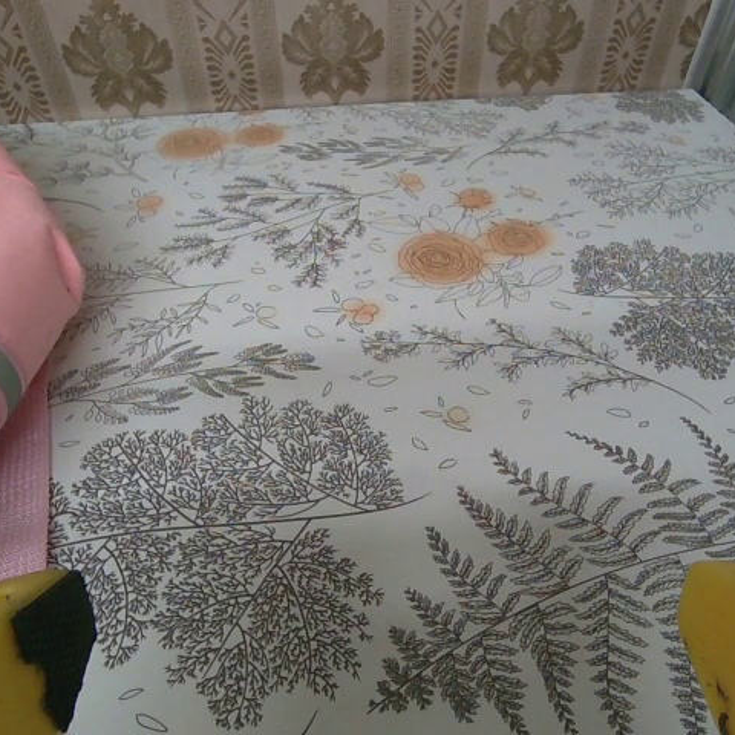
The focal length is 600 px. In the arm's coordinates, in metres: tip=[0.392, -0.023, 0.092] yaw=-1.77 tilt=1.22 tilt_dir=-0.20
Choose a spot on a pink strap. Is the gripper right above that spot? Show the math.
Pink strap: pixel (14, 492)
Where the gripper would land: (386, 729)
Offset right in the picture ≈ -0.121 m
Offset up in the picture ≈ 0.069 m
Picture right, in the arm's axes = (cos(yaw), sin(yaw)) = (cos(-1.77), sin(-1.77)) = (-0.198, -0.980)
Picture up, in the arm's axes = (-sin(yaw), cos(yaw)) = (0.980, -0.198)
Move = offset right × picture right + offset up × picture up = -0.121 × (-0.198, -0.980) + 0.069 × (0.980, -0.198) = (0.092, 0.105) m
Goal = tip + move = (0.392, -0.023) + (0.092, 0.105) = (0.484, 0.082) m
Length of the move = √(0.092² + 0.105²) = 0.140 m
Lined up (within 0.02 m)? 0.140 ≥ 0.02, so no
